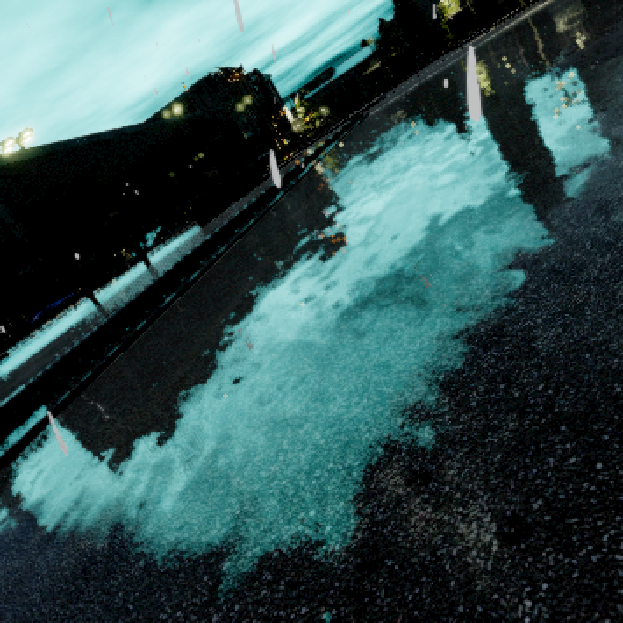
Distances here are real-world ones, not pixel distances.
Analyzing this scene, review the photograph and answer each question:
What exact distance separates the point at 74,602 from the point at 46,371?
3809 mm

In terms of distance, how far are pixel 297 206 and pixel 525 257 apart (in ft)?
21.9

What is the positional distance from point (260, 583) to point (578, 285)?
45.9 inches

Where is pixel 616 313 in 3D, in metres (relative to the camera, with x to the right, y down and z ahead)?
(0.74, 0.01, 1.37)

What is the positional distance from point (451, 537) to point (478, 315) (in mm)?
911

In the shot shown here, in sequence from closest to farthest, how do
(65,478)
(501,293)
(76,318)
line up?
(501,293), (65,478), (76,318)

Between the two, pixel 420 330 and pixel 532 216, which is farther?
pixel 532 216

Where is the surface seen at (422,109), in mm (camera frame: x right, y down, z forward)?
(2201, -4008, 11532)

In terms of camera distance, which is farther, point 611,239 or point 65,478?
point 65,478

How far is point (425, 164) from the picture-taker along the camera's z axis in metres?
5.10

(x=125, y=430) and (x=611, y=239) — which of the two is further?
(x=125, y=430)

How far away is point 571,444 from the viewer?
1.06 meters

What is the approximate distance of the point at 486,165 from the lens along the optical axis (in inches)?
143

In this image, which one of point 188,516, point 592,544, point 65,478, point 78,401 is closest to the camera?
point 592,544

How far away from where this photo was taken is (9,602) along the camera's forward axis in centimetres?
181

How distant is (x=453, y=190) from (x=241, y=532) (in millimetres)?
2714

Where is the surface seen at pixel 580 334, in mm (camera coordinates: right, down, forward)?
(654, 59, 1380)

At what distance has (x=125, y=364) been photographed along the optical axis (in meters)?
4.70

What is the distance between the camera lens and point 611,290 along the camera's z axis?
4.86 ft

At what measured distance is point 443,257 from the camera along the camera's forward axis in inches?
98.4

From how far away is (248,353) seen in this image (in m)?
2.88

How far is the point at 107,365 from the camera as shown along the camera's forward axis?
509 cm

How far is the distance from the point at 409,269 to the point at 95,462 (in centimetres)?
177
